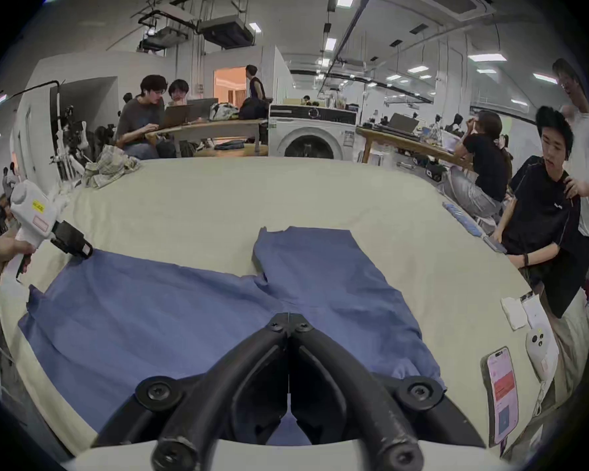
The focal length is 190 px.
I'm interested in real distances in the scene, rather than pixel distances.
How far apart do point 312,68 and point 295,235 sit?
783.4 cm

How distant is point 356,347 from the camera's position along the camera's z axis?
7.29 inches

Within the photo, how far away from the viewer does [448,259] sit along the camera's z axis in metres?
0.319

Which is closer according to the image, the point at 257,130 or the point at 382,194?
the point at 382,194

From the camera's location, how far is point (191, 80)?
12.044 feet

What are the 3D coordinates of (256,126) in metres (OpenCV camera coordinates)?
(-0.262, -0.753, 1.149)

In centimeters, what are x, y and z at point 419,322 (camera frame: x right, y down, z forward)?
(17.3, 12.1, 20.6)

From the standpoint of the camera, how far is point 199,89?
4089mm

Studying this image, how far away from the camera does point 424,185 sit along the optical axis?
755mm

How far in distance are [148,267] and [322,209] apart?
0.377 metres

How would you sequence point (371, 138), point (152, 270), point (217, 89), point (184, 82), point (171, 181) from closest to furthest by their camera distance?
point (152, 270) < point (171, 181) < point (371, 138) < point (184, 82) < point (217, 89)

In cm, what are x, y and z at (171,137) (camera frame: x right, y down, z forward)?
(-106.2, -85.3, 125.5)

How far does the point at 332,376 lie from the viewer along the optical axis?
56 millimetres

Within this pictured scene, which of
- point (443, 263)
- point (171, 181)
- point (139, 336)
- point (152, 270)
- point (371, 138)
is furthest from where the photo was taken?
point (371, 138)

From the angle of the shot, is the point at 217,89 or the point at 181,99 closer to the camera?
the point at 181,99

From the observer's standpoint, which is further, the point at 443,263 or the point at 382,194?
the point at 382,194

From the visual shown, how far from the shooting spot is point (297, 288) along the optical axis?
0.812 ft

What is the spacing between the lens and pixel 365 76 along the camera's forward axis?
16.744ft

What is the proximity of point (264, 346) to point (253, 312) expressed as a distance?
15.1 cm

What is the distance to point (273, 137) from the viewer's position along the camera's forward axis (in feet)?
3.773

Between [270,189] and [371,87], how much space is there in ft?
24.712

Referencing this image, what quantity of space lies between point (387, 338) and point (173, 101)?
2.358 meters

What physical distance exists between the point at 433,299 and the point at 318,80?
25.711ft
